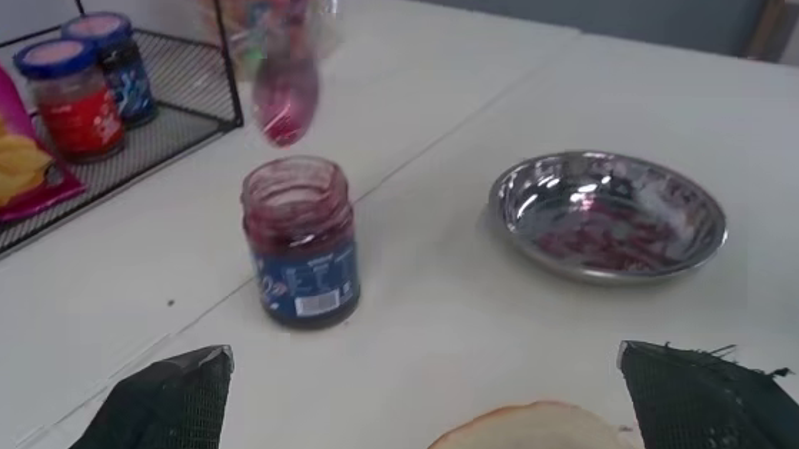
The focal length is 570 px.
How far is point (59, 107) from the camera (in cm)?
45.1
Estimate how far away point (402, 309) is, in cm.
33.5
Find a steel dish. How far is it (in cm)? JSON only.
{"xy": [609, 215], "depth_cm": 37.5}
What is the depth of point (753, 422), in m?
0.06
